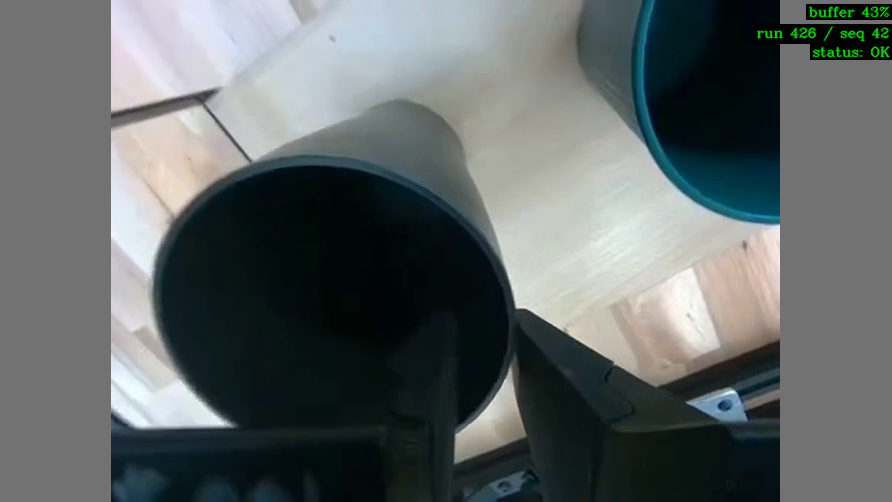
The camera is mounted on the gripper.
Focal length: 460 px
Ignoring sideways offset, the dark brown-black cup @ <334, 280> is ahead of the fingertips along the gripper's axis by 55mm.
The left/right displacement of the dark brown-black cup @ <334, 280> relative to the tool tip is 53mm to the left.
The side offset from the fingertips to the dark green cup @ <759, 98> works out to 93mm to the right.
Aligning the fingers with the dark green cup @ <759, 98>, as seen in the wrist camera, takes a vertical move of 50mm up.
